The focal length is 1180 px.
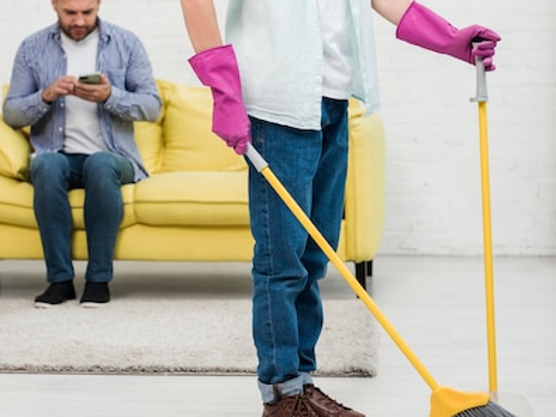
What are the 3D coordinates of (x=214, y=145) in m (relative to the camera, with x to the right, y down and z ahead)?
(-0.23, -0.23, 4.36)

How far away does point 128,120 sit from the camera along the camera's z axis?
406 cm

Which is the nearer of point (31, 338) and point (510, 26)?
point (31, 338)

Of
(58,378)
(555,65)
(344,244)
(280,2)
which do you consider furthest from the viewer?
(555,65)

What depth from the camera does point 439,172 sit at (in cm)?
502

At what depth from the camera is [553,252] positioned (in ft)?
16.5

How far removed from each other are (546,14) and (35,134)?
2.20 m

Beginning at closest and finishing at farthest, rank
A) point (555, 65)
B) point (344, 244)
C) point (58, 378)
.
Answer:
point (58, 378)
point (344, 244)
point (555, 65)

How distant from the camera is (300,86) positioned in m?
2.20

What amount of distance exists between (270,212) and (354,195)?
1.68 m

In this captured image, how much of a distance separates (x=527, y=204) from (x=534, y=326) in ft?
5.20

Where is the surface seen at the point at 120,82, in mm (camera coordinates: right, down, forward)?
(-542, -433, 4059)

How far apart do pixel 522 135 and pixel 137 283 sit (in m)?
1.76

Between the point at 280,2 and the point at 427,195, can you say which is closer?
the point at 280,2

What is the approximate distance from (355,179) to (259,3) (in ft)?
5.75

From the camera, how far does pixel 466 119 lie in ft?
16.4

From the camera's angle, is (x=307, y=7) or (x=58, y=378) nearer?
(x=307, y=7)

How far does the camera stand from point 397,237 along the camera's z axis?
5.06m

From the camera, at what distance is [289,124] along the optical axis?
2.21 m

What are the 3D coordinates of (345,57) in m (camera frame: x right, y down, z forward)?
(0.13, -0.29, 2.28)

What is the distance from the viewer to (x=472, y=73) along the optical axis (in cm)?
497

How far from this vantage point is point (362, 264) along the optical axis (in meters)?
3.98

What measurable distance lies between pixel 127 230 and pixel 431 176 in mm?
1599
